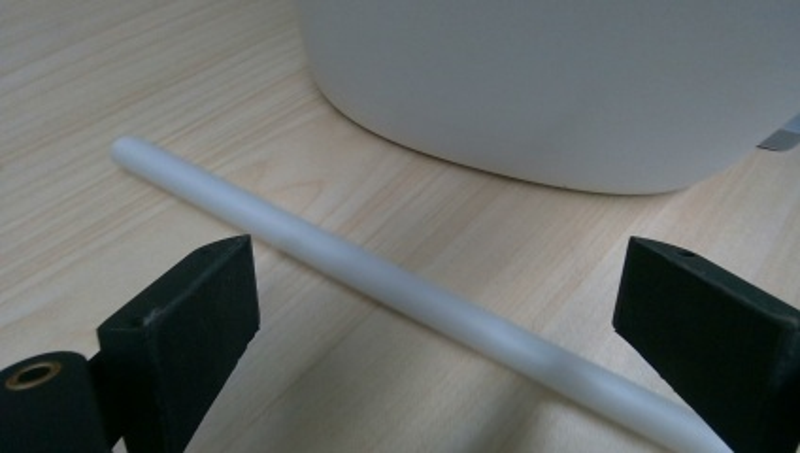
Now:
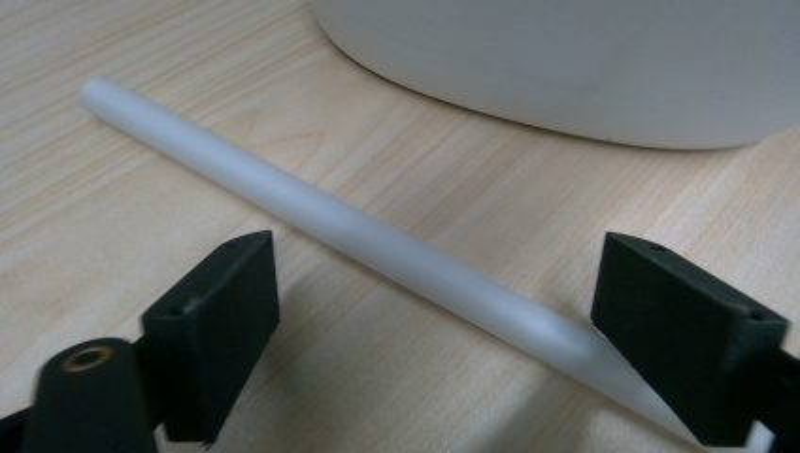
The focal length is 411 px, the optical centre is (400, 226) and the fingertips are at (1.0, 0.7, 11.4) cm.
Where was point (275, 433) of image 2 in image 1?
[285, 443]
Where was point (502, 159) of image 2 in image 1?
[476, 203]
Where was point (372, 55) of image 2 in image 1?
[364, 115]
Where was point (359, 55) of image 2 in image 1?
[352, 112]
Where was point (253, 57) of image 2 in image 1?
[260, 114]
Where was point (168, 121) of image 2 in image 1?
[186, 170]
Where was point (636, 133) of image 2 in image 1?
[589, 178]
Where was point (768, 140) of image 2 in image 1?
[696, 186]
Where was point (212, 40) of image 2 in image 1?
[223, 98]
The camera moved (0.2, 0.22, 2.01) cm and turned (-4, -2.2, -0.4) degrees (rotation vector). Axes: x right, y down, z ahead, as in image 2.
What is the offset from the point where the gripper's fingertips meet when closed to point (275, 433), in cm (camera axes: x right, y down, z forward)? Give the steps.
In image 1: (285, 443)
Lens distortion: small
Corrected for the turn = (285, 443) rotated by (4, 2.2, 0.4) degrees = (304, 405)
Disparity in x = 304 − 275 = 29 px
Pixels from centre = 304 − 400 = -96 px
Depth = (focal length × move right − pixels from centre × move ahead) ÷ disparity = (411 × 0.2 − (-96) × 2.01) ÷ 29 = (82.2 − (-192.96)) ÷ 29 = 275.16 ÷ 29 = 9.5 cm
Right of the camera = (x − centre x) × depth ÷ focal length = (275 − 400) × 9.5 ÷ 411 = -2.9 cm
Down from the camera = (y − centre y) × depth ÷ focal length = (433 − 226) × 9.5 ÷ 411 = 4.8 cm
Offset = (right, down, depth) − fingertips = (-2.9, 4.8, 9.5) − (1.0, 0.7, 11.4) = (-3.9, 4.1, -1.9) cm
Between the fingers? no
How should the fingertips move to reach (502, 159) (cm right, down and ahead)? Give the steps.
In image 1: (476, 203)
Lens distortion: small
Corrected for the turn = (476, 203) rotated by (4, 2.2, 0.4) degrees = (493, 174)
Disparity in y = 174 − 159 = 15 px
Pixels from centre = 174 − 226 = -52 px
Depth = (focal length × move down − pixels from centre × move ahead) ÷ disparity = (411 × 0.22 − (-52) × 2.01) ÷ 15 = (90.42 − (-104.52)) ÷ 15 = 194.94 ÷ 15 = 13.0 cm
Right of the camera = (x − centre x) × depth ÷ focal length = (502 − 400) × 13.0 ÷ 411 = 3.2 cm
Down from the camera = (y − centre y) × depth ÷ focal length = (159 − 226) × 13.0 ÷ 411 = -2.1 cm
Offset = (right, down, depth) − fingertips = (3.2, -2.1, 13.0) − (1.0, 0.7, 11.4) = (2.2, -2.8, 1.6) cm
Between the fingers? no
